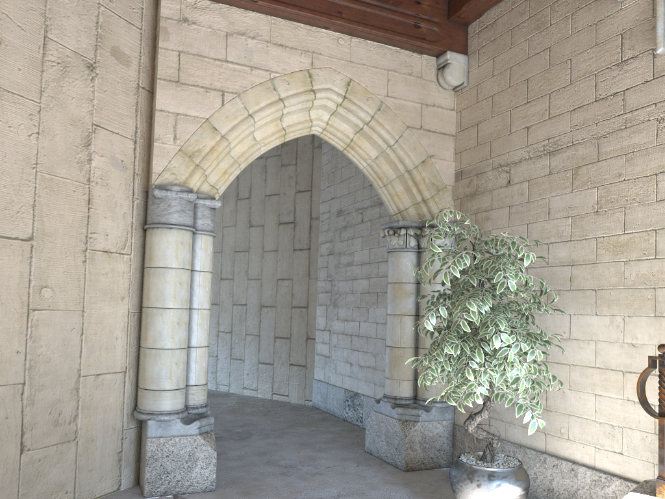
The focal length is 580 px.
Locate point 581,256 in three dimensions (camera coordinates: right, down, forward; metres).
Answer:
(1.35, -0.11, 3.13)

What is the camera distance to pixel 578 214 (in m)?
3.16

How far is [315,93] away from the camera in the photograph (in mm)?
3778

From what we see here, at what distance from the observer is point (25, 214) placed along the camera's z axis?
8.99 feet

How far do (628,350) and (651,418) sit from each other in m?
0.33

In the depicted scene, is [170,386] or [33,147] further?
[170,386]

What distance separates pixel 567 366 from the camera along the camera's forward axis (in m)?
3.18

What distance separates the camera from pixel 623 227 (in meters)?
2.89

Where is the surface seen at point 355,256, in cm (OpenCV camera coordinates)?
(23, -20, 564)

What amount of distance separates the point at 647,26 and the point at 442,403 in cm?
255

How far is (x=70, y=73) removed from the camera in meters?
2.97

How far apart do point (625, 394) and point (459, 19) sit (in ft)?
9.01

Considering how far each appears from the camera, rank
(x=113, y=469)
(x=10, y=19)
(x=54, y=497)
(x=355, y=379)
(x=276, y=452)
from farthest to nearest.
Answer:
(x=355, y=379)
(x=276, y=452)
(x=113, y=469)
(x=54, y=497)
(x=10, y=19)

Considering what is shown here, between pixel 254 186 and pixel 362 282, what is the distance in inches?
95.7

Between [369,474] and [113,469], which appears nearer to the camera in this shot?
[113,469]

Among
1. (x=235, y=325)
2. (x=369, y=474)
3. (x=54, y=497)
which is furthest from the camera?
(x=235, y=325)

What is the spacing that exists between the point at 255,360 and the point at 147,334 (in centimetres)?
376

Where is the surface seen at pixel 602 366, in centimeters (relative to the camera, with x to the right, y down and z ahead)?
(139, 46, 297)

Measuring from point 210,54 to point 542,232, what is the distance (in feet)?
7.43

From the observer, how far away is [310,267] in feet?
21.5

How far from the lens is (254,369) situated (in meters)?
6.98

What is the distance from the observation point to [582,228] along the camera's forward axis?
313 centimetres

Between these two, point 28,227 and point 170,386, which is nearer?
point 28,227
